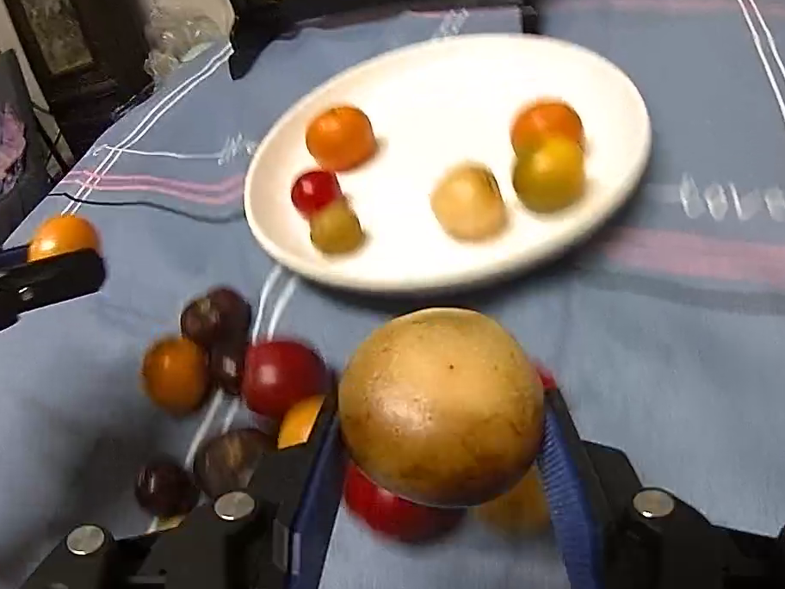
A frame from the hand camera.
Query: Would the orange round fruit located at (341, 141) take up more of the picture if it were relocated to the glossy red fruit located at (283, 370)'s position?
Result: yes
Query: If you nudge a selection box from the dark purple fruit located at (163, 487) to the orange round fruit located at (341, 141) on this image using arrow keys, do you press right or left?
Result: right
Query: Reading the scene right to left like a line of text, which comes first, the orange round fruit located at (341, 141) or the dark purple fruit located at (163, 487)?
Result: the orange round fruit
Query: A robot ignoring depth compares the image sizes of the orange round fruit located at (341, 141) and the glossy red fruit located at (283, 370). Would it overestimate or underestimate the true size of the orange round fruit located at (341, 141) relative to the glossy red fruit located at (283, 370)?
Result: underestimate
